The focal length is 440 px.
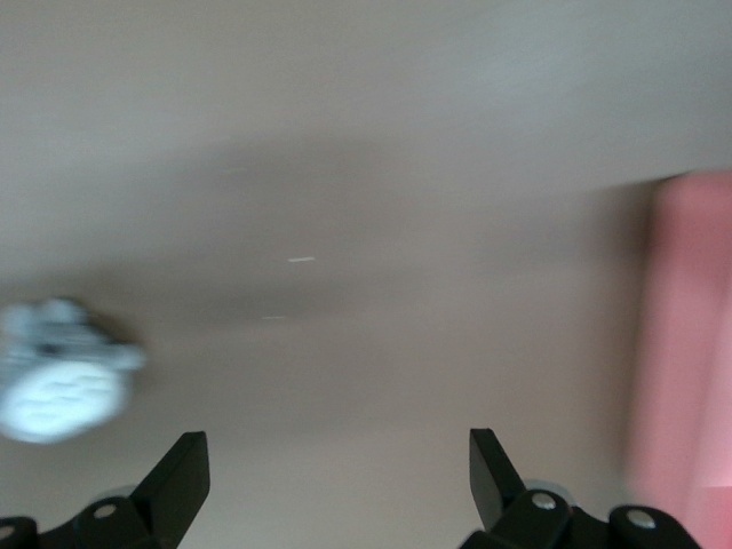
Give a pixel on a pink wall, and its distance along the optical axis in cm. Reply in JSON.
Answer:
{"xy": [693, 342], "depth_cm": 31.2}

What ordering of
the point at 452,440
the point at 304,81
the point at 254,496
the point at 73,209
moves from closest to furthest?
the point at 304,81, the point at 73,209, the point at 452,440, the point at 254,496

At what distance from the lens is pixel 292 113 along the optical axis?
322mm

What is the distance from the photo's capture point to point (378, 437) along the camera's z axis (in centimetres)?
41.4

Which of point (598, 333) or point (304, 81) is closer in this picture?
point (304, 81)

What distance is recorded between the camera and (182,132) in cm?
32.9

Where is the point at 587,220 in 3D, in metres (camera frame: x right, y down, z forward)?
(0.168, -0.043, 0.338)

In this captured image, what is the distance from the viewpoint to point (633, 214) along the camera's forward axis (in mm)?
335

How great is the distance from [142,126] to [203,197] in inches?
2.62

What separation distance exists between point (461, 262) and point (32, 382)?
364mm

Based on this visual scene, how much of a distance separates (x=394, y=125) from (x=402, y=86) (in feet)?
0.09

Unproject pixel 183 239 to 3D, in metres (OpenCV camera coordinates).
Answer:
(-0.150, -0.030, 0.358)

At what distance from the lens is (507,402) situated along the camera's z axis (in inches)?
15.54

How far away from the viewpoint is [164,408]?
1.355 ft

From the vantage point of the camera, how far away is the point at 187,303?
0.38 metres

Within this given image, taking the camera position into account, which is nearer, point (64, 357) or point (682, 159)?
point (682, 159)

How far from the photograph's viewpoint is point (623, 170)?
325 millimetres

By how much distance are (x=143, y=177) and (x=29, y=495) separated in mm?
366
